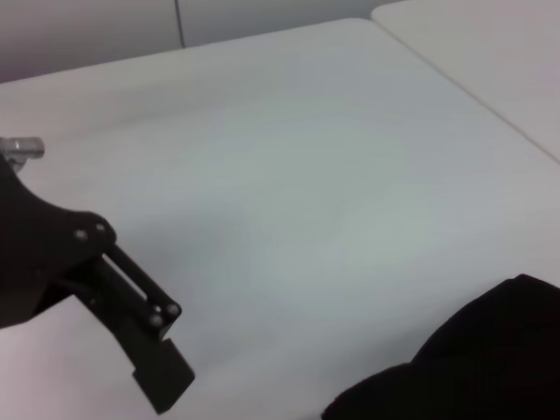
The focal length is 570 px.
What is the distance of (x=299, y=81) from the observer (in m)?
0.540

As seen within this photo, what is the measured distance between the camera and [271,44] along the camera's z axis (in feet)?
1.969

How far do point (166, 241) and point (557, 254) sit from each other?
252 mm

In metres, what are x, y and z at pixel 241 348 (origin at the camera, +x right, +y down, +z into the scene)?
(-0.021, 0.076, 0.314)

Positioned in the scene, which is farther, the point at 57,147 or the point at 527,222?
the point at 57,147

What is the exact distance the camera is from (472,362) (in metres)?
0.297

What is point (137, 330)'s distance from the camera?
0.207 m

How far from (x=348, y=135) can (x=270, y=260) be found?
0.506ft

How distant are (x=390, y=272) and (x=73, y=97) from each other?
34.0 cm

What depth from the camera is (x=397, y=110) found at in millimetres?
496

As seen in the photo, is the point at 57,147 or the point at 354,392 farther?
the point at 57,147

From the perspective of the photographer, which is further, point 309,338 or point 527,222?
point 527,222

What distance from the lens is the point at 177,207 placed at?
406 mm

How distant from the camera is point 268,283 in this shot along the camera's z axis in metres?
0.349

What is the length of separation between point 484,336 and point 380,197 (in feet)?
0.432

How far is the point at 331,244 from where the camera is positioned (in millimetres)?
373

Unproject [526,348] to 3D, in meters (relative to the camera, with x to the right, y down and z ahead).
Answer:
(0.131, 0.073, 0.302)

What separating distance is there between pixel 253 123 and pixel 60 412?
0.278 metres

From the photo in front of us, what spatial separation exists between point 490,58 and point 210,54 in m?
0.279

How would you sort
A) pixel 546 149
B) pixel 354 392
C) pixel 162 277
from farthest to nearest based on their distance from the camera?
1. pixel 546 149
2. pixel 162 277
3. pixel 354 392

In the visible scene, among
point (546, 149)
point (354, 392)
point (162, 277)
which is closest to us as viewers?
point (354, 392)

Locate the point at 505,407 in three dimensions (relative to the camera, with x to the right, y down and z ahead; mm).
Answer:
(110, 96, 278)

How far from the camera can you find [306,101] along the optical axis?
513mm
